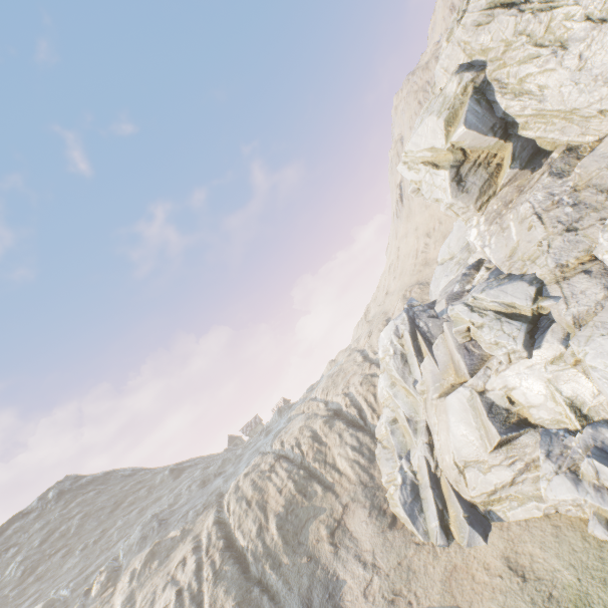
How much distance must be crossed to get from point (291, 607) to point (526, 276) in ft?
84.2

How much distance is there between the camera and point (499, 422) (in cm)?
1778

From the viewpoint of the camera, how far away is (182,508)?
4843 cm

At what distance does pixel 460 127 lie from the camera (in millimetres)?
21303

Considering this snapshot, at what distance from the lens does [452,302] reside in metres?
24.2

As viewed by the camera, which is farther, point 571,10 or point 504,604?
point 571,10

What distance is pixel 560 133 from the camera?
61.9 ft

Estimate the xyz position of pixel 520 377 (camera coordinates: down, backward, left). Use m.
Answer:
(4.09, -17.71, -11.96)

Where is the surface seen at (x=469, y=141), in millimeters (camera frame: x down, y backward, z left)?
(-11040, -21940, -11278)

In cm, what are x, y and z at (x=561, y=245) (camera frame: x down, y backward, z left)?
(-320, -1760, -1412)

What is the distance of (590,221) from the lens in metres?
16.8

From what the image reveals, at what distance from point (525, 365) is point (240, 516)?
98.8ft

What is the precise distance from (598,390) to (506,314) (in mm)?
5691

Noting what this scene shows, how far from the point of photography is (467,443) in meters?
19.1

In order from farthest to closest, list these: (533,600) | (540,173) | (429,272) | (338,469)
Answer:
(429,272), (338,469), (540,173), (533,600)

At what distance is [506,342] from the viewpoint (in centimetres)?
1830

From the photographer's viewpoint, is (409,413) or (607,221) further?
(409,413)

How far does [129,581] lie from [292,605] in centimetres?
2628

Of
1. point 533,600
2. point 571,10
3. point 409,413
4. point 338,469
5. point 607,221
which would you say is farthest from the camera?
point 338,469

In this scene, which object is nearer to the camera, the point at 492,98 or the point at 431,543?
the point at 431,543

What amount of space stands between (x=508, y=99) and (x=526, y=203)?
644 cm

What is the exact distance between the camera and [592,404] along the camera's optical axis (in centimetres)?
1464

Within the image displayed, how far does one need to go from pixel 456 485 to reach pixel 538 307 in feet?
37.4
